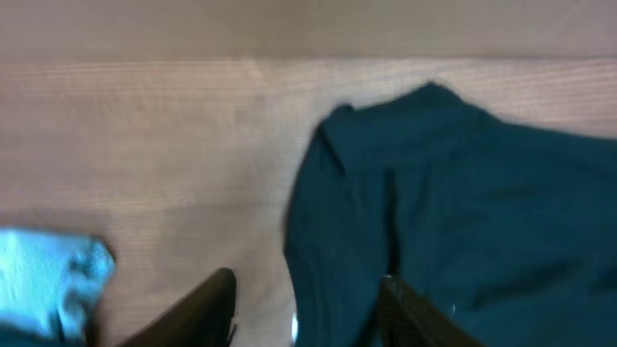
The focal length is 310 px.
Say whether the garment near (459, 200) is left of the gripper.
no
Are the gripper fingertips closer than 0.12 meters to the cloth near (56, 266)?
no
how much further does the gripper need to advance to be level with the garment near (459, 200)
Give it in metres. Just the number.
0.20
